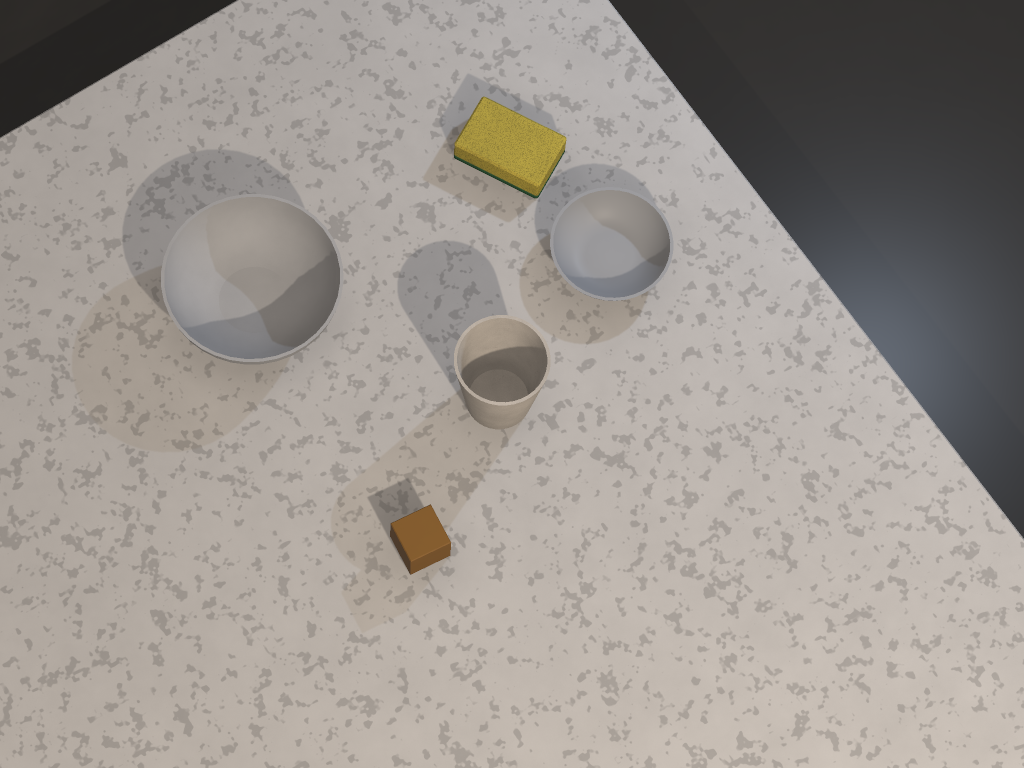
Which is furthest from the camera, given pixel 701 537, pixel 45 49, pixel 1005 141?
pixel 1005 141

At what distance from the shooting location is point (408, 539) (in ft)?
8.87

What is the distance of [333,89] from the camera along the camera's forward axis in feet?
9.51

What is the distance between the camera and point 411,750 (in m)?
2.68

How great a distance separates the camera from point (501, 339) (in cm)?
275.3

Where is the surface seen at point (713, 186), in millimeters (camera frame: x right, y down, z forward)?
(189, -186, 2880)

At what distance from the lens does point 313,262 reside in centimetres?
281.4

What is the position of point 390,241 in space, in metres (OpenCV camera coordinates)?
(-0.113, -0.132, 2.847)

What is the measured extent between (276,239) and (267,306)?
0.208ft

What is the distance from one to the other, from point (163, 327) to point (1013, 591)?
0.81 metres

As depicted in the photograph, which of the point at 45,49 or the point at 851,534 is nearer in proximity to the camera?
the point at 851,534

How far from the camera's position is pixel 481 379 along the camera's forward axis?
279.7cm

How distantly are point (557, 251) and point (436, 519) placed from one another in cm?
29.0

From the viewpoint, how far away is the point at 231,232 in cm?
282.0

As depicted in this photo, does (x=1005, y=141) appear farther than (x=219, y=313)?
Yes

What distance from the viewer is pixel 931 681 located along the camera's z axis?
8.916 feet
